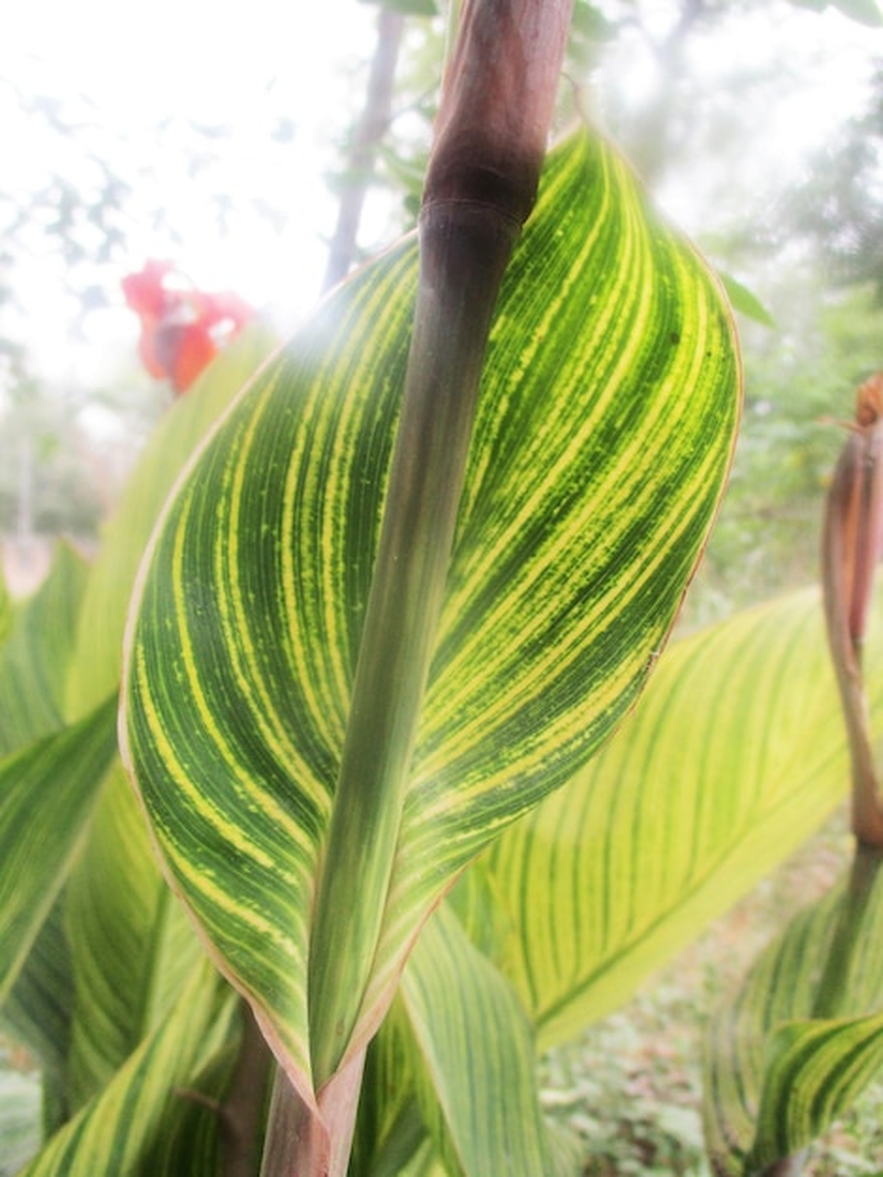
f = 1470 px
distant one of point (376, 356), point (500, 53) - point (376, 356)
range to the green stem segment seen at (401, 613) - 0.32 metres
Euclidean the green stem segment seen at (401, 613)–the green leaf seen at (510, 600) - 0.04 metres
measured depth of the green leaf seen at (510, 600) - 0.36 metres
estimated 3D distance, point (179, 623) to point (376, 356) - 0.08 metres
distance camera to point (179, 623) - 0.33 metres
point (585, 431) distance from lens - 0.35 metres
